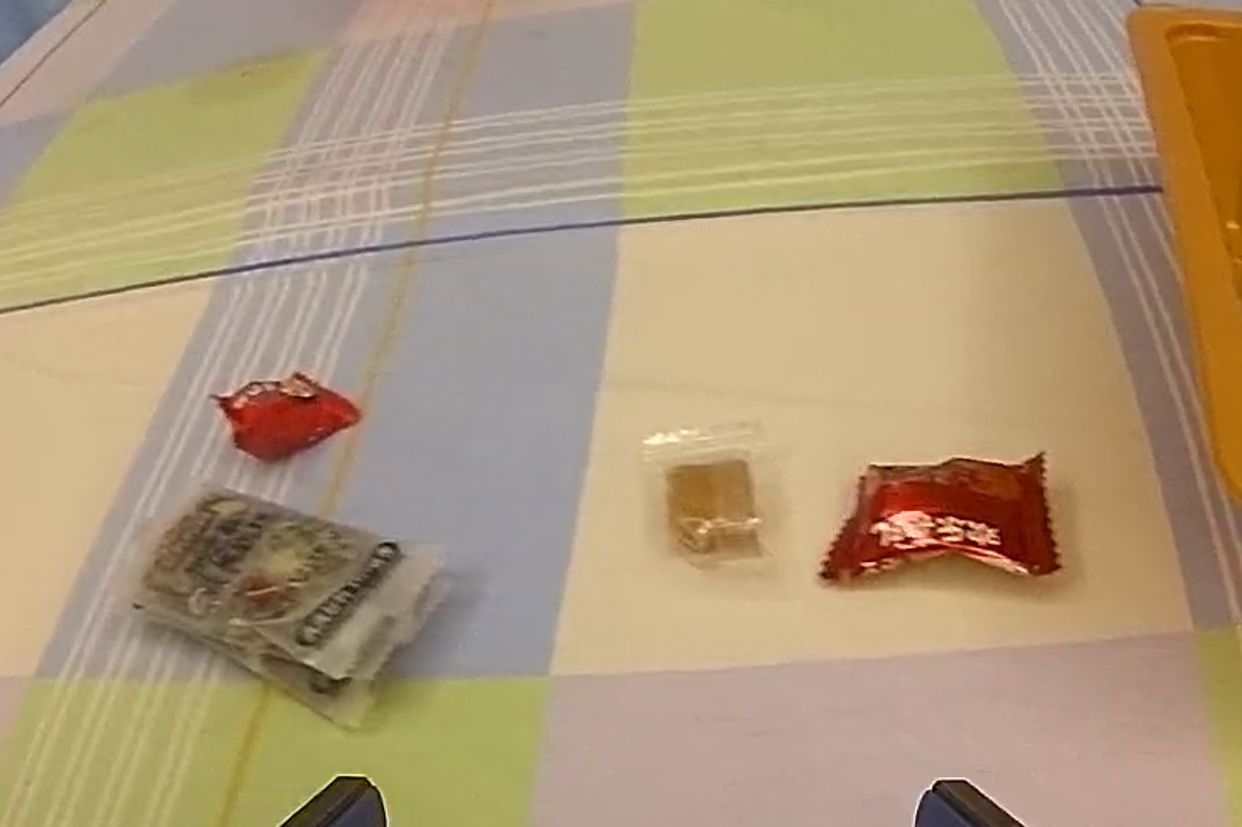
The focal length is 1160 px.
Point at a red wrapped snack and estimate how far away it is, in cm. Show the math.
Position in the image: (942, 519)
Edges: (841, 523), (1050, 515)
Size in the image = sqrt((1050 - 841)^2 + (523 - 515)^2) = 209 px
Actual size ≈ 4.9 cm
Distance = focal length * actual size / size in the image = 1160 * 4.9 / 209 = 27.2 cm
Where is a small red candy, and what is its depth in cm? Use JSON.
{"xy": [284, 414], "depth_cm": 31.7}
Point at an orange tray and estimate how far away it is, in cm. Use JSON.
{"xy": [1194, 195], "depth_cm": 24.0}
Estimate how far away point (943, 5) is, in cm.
44.4
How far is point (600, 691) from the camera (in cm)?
25.6
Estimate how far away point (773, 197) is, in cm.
36.7
